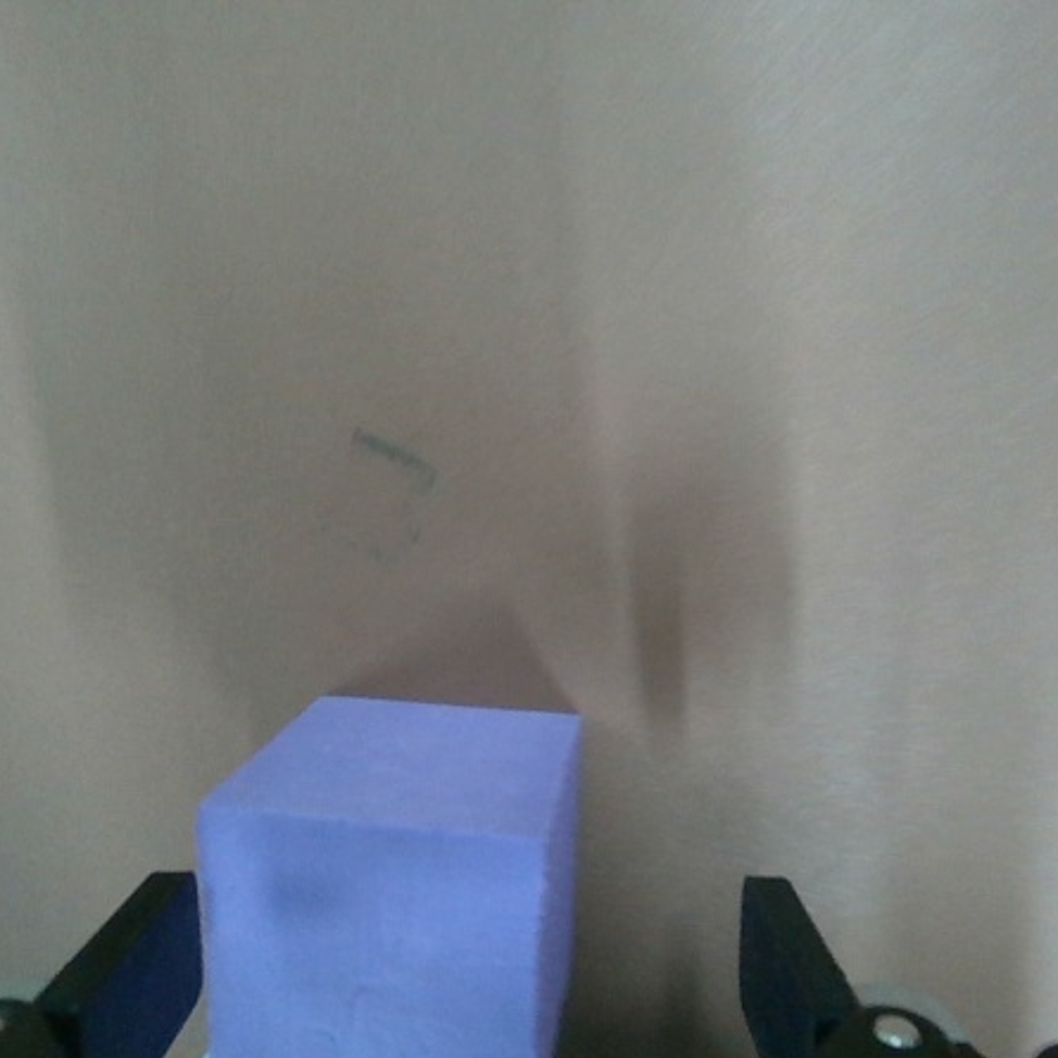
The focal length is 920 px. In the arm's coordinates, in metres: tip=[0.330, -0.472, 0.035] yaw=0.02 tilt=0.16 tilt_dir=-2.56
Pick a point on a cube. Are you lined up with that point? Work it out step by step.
Cube: at (386, 857)
Spot straight below the gripper: (470, 929)
Offset right in the picture ≈ -0.010 m
Offset up in the picture ≈ 0.021 m
Picture right, in the arm's axes = (cos(yaw), sin(yaw)) = (cos(0.02), sin(0.02)) = (1.000, 0.020)
Picture up, in the arm's axes = (-sin(yaw), cos(yaw)) = (-0.020, 1.000)
Move = offset right · picture right + offset up · picture up = -0.010 · (1.000, 0.020) + 0.021 · (-0.020, 1.000) = (-0.010, 0.021) m
New position = tip + move = (0.330, -0.472) + (-0.010, 0.021) = (0.320, -0.451) m
Length of the move = √((-0.010)² + 0.021²) = 0.023 m
Lined up (within 0.02 m)? 0.023 ≥ 0.02, so no
